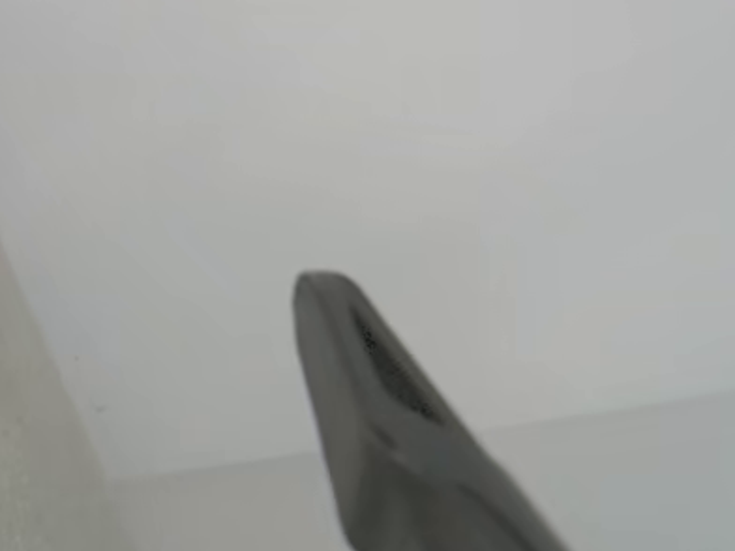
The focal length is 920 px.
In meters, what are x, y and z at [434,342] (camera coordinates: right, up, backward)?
(0.048, -0.053, -0.799)

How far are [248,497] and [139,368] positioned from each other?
28.9cm

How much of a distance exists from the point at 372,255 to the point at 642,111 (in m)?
0.21

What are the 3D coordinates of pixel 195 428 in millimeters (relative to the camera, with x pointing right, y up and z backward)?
(-152, -137, -831)

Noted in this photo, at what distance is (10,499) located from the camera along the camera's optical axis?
1.212ft

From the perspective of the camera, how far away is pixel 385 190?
0.69m

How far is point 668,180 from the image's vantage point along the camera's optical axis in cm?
73.0

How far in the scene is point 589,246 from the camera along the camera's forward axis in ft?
2.50

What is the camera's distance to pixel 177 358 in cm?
76.9

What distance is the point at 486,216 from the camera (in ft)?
2.37

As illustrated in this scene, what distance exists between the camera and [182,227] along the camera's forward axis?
2.214ft

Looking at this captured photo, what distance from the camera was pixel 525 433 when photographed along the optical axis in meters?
0.90

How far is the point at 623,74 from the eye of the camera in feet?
2.17

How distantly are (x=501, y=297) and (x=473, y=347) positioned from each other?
0.06 meters

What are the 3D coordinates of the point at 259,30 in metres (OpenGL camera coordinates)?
(-0.066, 0.154, -0.580)
